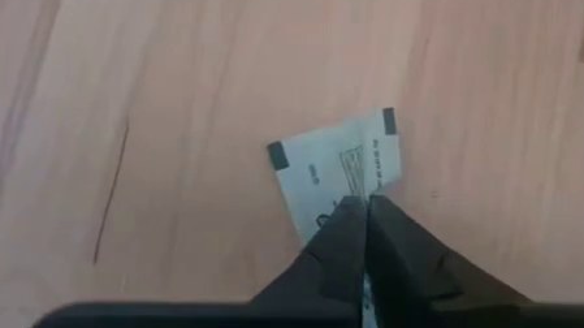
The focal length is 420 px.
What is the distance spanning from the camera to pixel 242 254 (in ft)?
0.340

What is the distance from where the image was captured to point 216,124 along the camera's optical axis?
10.3 centimetres

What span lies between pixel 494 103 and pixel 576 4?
34 millimetres

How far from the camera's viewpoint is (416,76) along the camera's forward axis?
102mm

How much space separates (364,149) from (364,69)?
2.0 centimetres

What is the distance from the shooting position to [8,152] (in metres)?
0.105

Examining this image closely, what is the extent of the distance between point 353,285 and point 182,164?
5.8cm

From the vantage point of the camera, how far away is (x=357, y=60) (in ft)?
0.337

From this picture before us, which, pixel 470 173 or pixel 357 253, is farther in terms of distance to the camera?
pixel 470 173

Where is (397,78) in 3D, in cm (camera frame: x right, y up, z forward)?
(2.6, 2.1, 10.2)

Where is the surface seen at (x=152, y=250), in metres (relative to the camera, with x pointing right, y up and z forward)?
(-0.033, -0.021, 0.104)

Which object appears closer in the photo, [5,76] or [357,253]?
[357,253]

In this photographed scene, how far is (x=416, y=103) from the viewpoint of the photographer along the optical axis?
0.102 m

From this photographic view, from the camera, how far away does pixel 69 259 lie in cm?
10.5

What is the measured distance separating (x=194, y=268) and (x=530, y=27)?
0.340 ft

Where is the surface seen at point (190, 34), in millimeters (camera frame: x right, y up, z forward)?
(-24, 32, 103)

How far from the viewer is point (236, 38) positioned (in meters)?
0.103

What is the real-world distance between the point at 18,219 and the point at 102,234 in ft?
0.066

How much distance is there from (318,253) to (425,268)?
0.71 inches

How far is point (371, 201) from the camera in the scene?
0.100 meters
